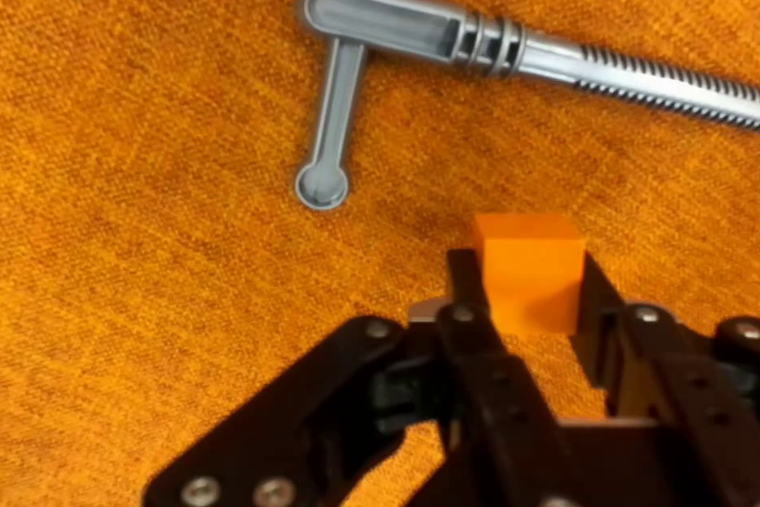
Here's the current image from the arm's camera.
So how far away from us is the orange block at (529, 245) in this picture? 5.8 in
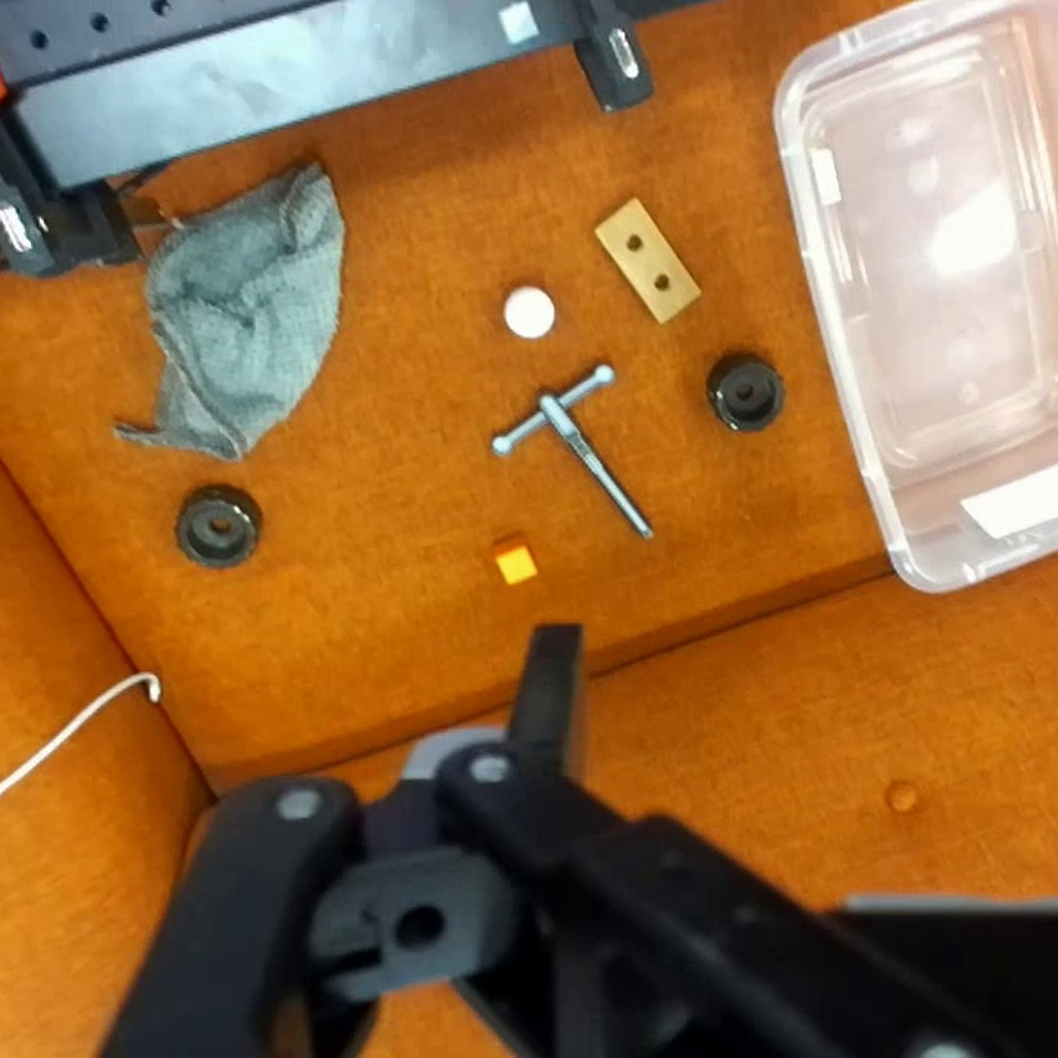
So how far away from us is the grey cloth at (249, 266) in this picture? 29.5 in
